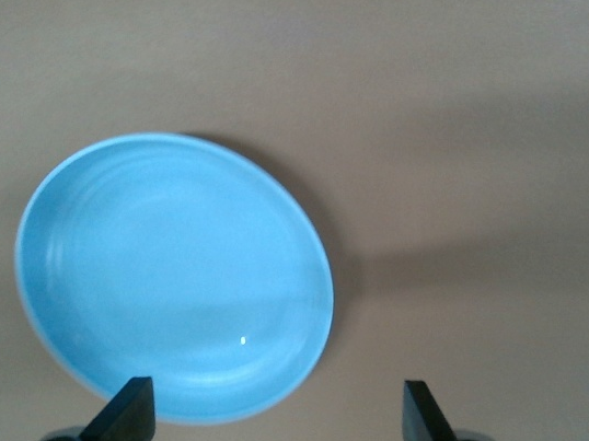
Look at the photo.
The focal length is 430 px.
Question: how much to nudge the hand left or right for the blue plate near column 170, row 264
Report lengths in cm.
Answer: Estimate: 7.9 cm to the left.

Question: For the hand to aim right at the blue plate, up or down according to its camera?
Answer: Up, toward the blue plate.

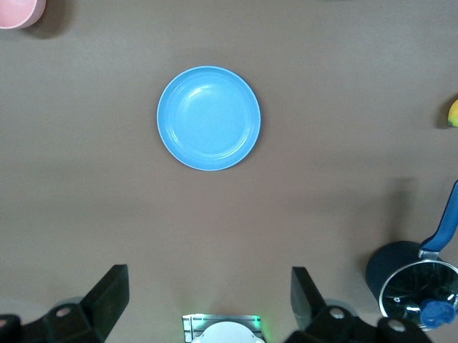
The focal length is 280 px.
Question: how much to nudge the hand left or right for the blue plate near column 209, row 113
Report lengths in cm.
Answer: Estimate: 2.8 cm to the left.

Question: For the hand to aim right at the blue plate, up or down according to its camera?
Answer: Up, toward the blue plate.

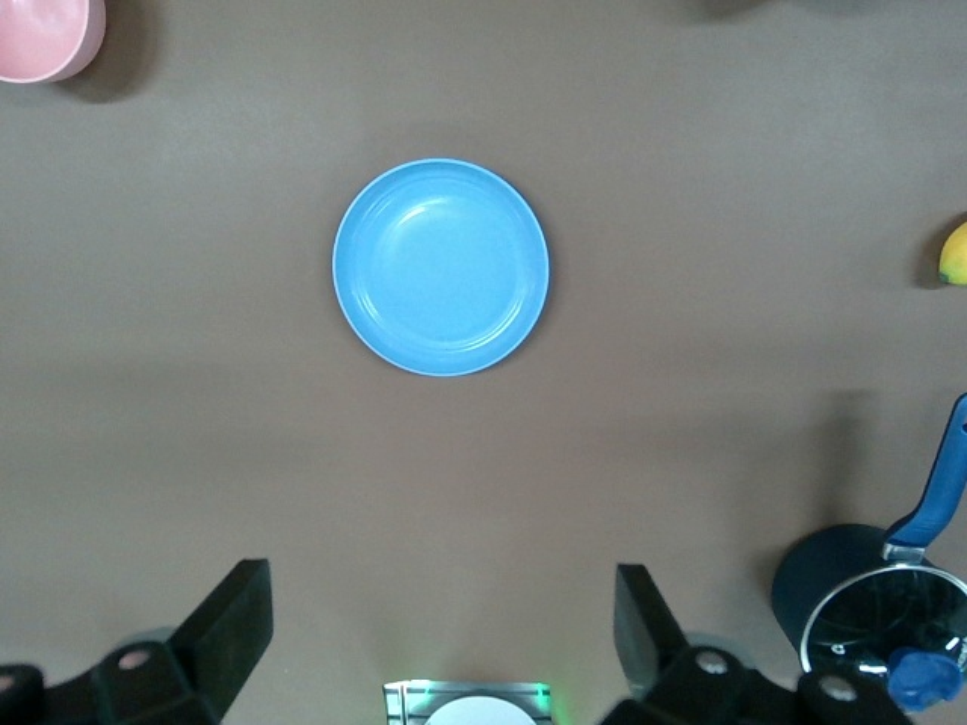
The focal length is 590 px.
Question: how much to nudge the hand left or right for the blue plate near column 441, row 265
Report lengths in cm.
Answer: Estimate: 2.8 cm to the left.

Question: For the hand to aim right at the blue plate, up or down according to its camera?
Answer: Up, toward the blue plate.

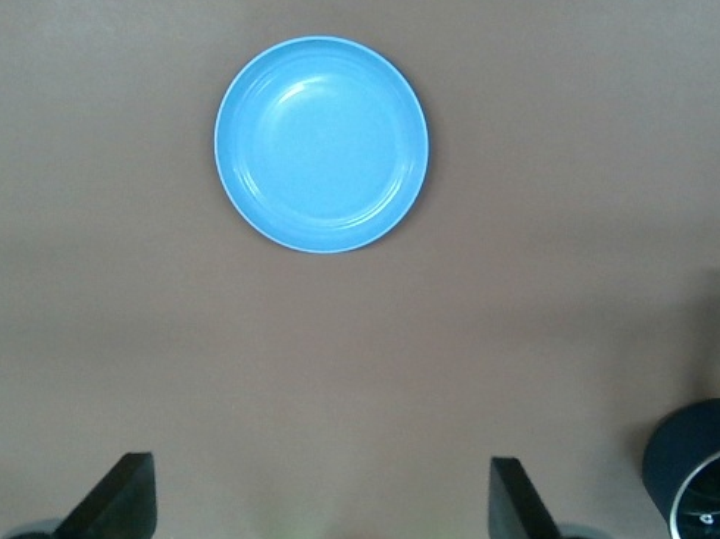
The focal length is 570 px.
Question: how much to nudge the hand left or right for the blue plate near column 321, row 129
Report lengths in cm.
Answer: Estimate: 2.7 cm to the left.

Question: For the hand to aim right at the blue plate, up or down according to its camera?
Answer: Up, toward the blue plate.

